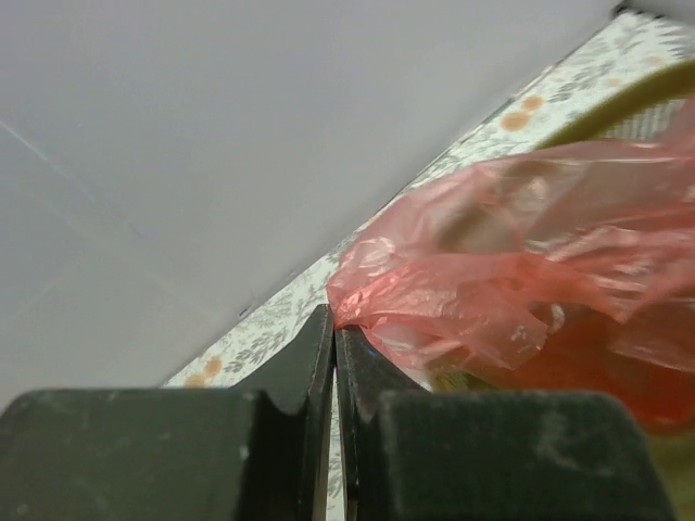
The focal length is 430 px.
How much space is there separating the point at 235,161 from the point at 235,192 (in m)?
0.041

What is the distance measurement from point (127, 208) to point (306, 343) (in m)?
0.433

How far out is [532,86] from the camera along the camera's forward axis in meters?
0.647

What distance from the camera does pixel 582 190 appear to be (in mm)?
183

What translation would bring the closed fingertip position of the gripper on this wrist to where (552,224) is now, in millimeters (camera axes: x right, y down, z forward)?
(92, -35, 30)

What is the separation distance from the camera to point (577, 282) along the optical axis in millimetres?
166

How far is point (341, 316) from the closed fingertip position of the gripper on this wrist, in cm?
2.0

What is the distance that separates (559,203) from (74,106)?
41.4cm

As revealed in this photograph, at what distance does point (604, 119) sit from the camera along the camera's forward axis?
0.231 m

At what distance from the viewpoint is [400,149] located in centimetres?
61.8

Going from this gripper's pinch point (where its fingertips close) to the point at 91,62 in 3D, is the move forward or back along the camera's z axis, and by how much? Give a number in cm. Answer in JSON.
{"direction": "forward", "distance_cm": 22.6}

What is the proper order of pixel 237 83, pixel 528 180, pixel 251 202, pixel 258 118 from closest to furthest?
pixel 528 180, pixel 237 83, pixel 258 118, pixel 251 202

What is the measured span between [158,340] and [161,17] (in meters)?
0.404

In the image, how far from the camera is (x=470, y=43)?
57.5 centimetres

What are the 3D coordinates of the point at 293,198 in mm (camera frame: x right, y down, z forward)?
(-61, -89, 572)

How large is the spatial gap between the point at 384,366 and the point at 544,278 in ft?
0.329

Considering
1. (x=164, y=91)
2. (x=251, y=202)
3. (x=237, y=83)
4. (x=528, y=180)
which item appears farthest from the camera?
(x=251, y=202)

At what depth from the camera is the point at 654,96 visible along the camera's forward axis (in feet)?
0.743

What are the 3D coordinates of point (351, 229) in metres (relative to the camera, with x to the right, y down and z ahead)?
(0.019, -0.053, 0.648)

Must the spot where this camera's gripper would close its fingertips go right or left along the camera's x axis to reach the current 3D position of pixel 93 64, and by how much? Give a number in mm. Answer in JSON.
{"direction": "left", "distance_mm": 218}

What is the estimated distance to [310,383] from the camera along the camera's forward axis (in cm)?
8.1

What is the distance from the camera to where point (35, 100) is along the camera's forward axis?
37.0cm

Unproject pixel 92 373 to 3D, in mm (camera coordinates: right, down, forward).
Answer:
(-334, 149, 572)

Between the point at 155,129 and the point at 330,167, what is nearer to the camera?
the point at 155,129

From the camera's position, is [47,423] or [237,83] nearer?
[47,423]

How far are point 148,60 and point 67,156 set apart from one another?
0.122m

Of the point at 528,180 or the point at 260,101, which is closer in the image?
the point at 528,180
